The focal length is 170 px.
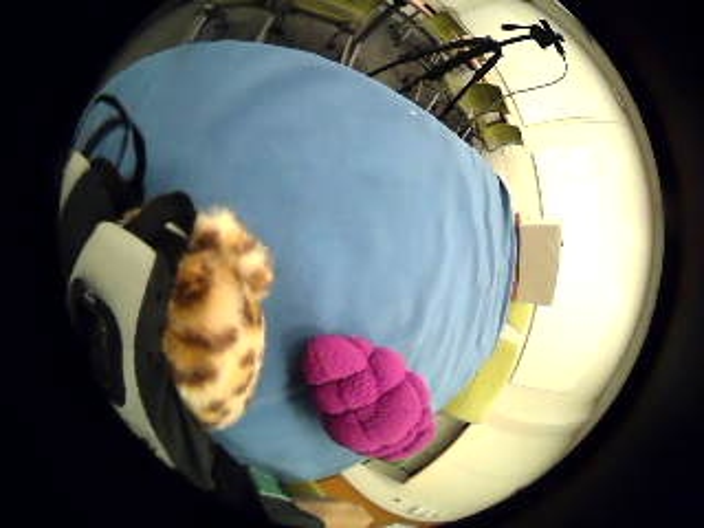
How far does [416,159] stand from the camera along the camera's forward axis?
10.8 centimetres

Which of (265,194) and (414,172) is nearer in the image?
(265,194)

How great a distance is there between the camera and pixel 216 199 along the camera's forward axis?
52 millimetres

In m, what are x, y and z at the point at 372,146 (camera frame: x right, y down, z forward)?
(0.009, -0.065, 0.089)

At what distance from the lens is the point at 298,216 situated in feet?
0.234

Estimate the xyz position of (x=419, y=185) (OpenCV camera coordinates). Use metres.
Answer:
(0.044, -0.049, 0.109)

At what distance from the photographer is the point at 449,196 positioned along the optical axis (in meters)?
0.130

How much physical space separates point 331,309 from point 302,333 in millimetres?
19

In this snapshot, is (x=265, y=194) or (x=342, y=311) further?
(x=342, y=311)

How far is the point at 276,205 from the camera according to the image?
0.066 m

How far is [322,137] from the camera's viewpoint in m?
0.073

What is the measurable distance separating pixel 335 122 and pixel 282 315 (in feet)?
0.343

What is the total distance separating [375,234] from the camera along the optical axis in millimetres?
93

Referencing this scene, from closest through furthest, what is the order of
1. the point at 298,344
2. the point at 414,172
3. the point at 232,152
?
the point at 232,152, the point at 298,344, the point at 414,172

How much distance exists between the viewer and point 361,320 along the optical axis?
0.093m

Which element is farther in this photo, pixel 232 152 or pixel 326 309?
pixel 326 309

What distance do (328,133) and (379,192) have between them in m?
0.044

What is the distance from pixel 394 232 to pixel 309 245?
2.07 inches

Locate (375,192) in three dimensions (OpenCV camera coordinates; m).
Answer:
(0.010, -0.035, 0.091)

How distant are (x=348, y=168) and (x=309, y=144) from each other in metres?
0.024

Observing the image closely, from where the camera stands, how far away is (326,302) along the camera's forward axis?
0.082m

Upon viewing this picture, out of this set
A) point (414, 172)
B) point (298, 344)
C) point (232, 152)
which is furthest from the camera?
point (414, 172)

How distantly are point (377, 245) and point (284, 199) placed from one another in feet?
0.178
